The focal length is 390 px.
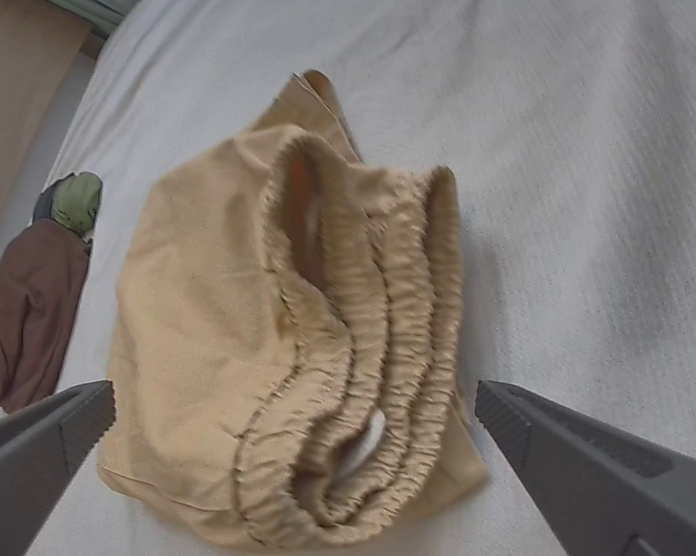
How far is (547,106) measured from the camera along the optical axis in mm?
147

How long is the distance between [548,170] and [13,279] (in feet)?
2.13

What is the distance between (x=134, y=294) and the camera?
22.8 centimetres

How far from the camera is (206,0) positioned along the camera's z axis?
472mm

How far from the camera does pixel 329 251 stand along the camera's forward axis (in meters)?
0.15

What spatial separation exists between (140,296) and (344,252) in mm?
153

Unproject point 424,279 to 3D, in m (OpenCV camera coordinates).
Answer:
(0.026, 0.001, 0.136)

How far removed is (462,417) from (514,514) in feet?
0.13

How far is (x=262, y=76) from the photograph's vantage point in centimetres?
29.7

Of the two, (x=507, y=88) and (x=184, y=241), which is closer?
(x=507, y=88)

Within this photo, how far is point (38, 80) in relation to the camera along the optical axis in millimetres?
859

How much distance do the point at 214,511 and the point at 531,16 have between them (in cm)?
24.3

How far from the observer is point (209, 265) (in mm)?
211

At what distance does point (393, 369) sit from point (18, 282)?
1.902 ft

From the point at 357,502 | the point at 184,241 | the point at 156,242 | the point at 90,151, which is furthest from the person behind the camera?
the point at 90,151

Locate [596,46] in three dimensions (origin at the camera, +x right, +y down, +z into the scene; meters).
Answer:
(0.111, -0.092, 0.136)

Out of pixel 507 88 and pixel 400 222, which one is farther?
pixel 507 88

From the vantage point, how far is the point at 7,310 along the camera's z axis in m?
0.45

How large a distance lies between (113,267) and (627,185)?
448 millimetres

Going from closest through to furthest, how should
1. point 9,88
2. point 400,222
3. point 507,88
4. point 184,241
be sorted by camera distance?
1. point 400,222
2. point 507,88
3. point 184,241
4. point 9,88

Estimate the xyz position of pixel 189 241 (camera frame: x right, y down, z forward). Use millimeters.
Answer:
(-100, -21, 236)

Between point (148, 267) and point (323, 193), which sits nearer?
point (323, 193)

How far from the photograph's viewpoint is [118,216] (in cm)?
42.6
